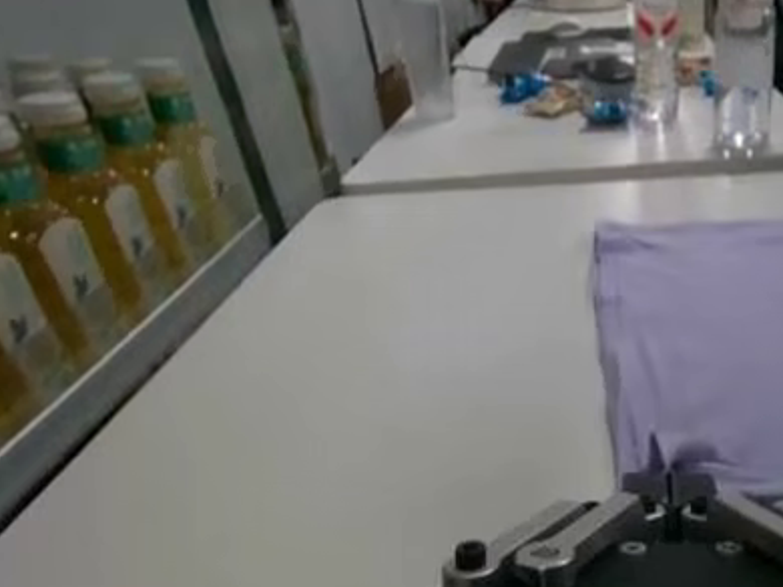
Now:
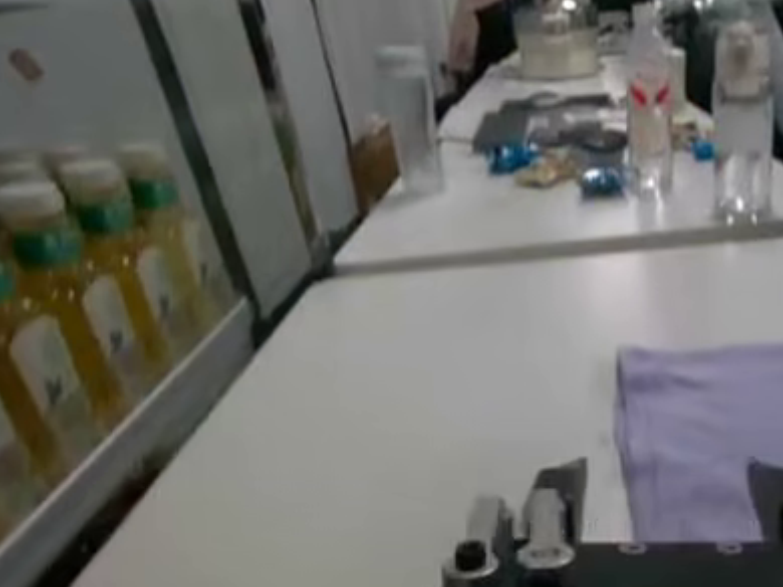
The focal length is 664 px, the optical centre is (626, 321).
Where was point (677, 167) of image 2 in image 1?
[683, 101]
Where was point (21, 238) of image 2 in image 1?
[45, 143]
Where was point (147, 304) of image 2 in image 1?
[166, 213]
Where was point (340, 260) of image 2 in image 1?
[347, 180]
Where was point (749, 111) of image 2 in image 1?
[751, 45]
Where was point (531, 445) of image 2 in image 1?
[501, 349]
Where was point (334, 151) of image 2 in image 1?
[359, 78]
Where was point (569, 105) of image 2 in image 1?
[589, 37]
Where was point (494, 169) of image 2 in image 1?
[505, 98]
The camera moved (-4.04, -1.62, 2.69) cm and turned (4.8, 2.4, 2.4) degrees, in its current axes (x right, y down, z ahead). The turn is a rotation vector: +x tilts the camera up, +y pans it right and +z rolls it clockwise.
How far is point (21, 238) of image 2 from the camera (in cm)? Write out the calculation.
In image 1: (45, 143)
Lens distortion: too large to triangulate
Depth by eye ≈ 50.5 cm
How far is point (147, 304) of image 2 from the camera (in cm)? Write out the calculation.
In image 1: (166, 213)
Lens distortion: small
Corrected for the turn = (166, 213) rotated by (-4.8, -2.4, -2.4) degrees = (125, 287)
Shift in x = 125 - 147 = -22 px
Pixels from centre = 125 - 626 = -501 px
Depth = (focal length × move right - pixels from centre × move ahead) / shift = (664 × (-4.04) - (-501) × 2.69) / (-22) = (-2682.56 - (-1347.69)) / (-22) = -1334.87 / (-22) = 60.7 cm
